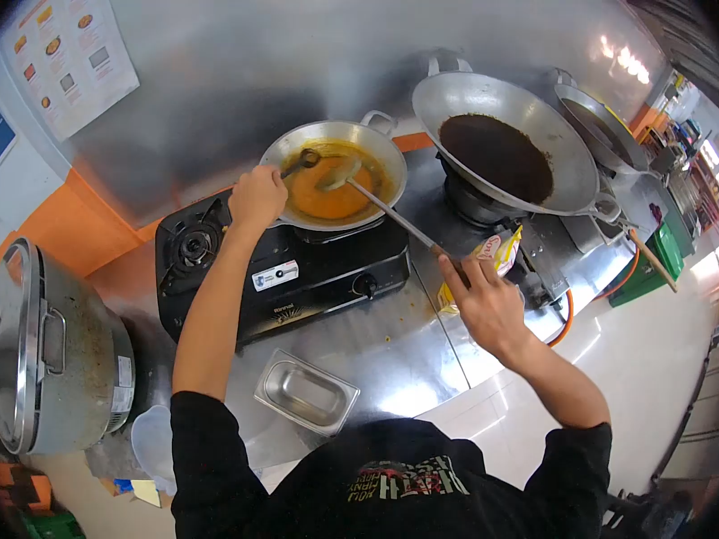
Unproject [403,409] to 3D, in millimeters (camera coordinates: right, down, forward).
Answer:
(92, 292, 520)

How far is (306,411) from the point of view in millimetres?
498

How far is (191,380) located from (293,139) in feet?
1.685

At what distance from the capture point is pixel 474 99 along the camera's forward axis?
0.638 meters

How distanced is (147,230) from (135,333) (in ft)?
1.084

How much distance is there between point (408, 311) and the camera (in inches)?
24.31

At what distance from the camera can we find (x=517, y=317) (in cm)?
28.1

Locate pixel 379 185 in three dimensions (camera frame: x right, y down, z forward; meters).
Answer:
(0.042, -0.175, 0.556)

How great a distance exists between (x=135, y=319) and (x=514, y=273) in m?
1.098

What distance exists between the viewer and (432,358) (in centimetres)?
57.4

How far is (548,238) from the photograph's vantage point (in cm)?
71.8

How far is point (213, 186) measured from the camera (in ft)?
2.415

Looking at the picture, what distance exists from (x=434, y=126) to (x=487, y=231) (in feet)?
1.106

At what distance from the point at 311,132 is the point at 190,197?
460 millimetres

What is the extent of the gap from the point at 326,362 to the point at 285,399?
0.401 ft

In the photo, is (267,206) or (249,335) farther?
(249,335)

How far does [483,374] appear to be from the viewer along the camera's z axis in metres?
0.565

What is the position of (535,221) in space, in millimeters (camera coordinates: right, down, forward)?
(530, -145, 701)

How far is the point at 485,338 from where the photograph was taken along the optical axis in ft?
0.962
